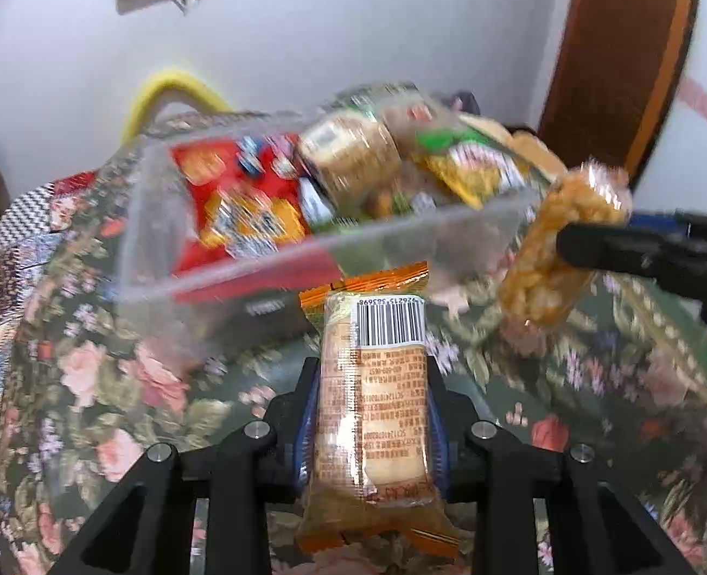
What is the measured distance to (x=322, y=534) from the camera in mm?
81

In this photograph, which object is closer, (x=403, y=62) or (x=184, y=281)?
(x=184, y=281)

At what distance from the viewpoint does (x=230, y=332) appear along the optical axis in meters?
0.170

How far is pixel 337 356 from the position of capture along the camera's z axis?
106 millimetres

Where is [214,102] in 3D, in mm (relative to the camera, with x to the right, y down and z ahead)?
(-570, -737, 1110)

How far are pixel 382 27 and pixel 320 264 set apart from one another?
1.493m

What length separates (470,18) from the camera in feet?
3.892

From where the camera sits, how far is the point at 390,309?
0.373 feet

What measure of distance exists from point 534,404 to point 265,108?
1438 mm

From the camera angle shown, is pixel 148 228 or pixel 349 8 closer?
pixel 148 228

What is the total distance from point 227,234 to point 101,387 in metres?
0.137

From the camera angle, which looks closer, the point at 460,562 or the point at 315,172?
the point at 460,562

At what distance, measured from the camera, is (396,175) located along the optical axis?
0.719ft

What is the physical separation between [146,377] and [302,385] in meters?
0.139

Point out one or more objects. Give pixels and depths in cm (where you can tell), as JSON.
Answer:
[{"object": "clear plastic box", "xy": [318, 246]}, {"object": "orange-ended biscuit pack", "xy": [372, 404], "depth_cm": 9.4}]

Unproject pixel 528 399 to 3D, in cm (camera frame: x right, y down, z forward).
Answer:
(10.0, 6.6, 16.6)

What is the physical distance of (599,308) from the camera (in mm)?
213

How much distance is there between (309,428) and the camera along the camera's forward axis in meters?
0.086
